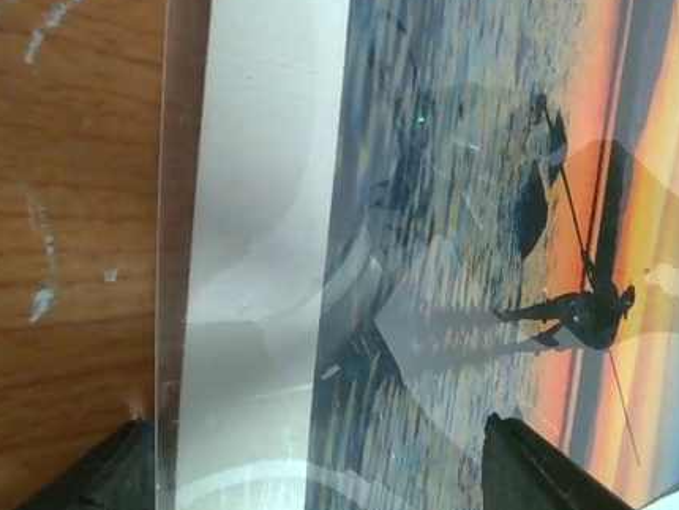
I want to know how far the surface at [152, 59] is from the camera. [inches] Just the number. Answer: 3.4
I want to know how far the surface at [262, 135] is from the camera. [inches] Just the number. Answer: 3.9
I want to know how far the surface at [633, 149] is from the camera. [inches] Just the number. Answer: 7.1
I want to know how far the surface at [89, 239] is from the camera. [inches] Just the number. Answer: 3.4
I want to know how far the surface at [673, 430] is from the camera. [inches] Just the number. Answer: 9.3
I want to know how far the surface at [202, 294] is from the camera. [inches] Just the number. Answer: 3.8
